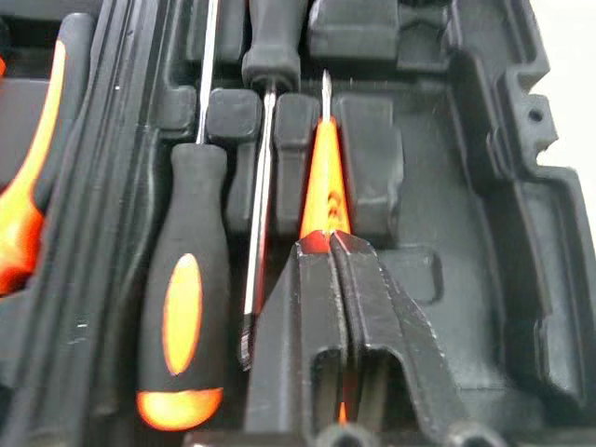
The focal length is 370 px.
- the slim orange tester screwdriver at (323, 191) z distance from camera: 12.2 cm
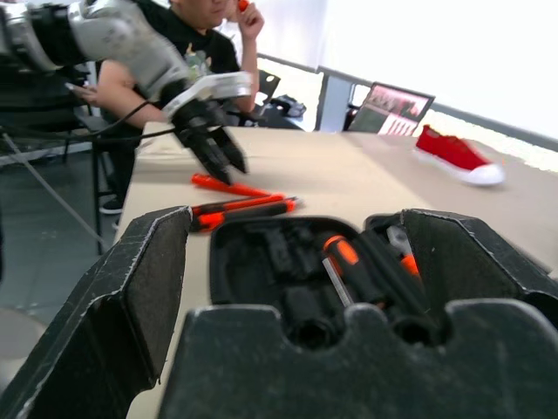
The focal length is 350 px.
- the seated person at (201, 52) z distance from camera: 97.2 cm
